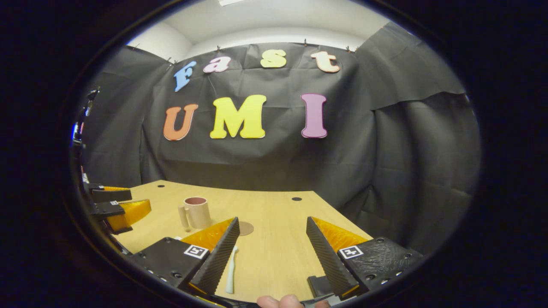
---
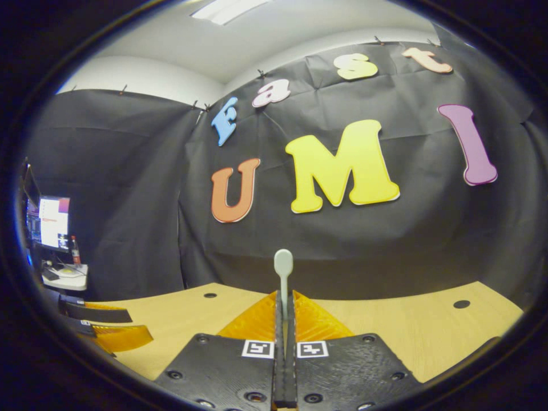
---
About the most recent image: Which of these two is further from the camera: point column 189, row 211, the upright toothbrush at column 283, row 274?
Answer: Point column 189, row 211.
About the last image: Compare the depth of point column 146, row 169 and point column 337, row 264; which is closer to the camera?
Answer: Point column 337, row 264.
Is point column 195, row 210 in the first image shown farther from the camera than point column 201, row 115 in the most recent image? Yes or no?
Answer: No.
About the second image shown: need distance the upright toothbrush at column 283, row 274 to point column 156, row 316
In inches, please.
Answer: 22.5 in.
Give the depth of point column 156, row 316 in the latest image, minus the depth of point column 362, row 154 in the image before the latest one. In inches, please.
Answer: -12.4 in.
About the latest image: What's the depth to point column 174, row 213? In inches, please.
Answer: 42.5 in.
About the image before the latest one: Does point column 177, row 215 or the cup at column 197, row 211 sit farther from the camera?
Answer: Point column 177, row 215.
